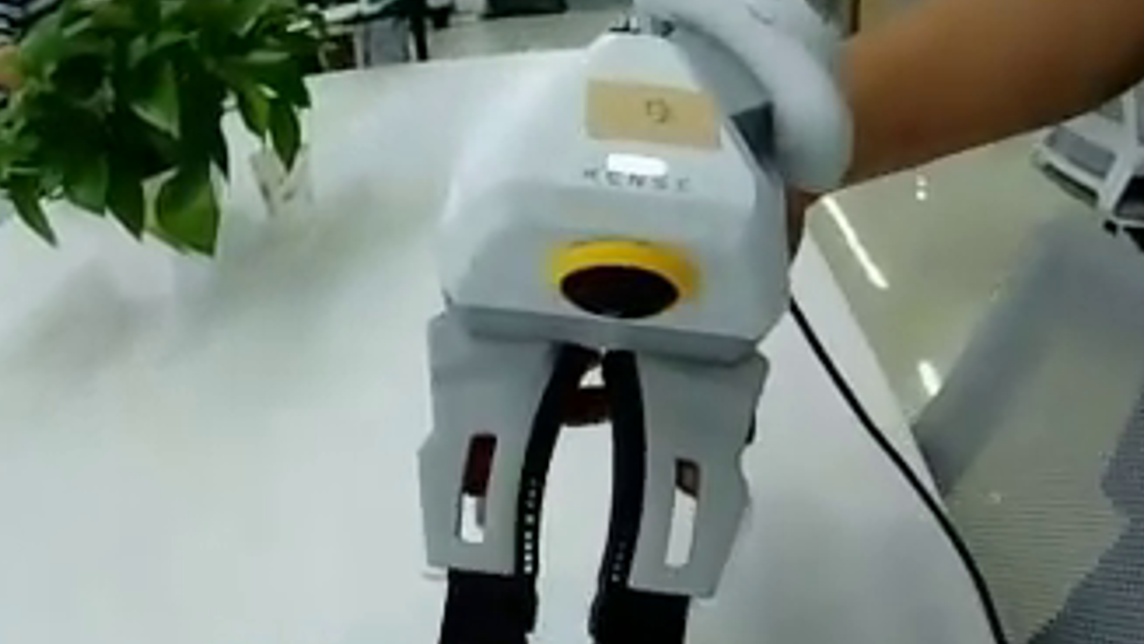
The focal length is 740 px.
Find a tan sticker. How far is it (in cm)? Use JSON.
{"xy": [659, 113], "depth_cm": 12.9}
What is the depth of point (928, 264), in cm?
235.7
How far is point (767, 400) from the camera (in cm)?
44.9
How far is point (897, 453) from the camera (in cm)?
39.0
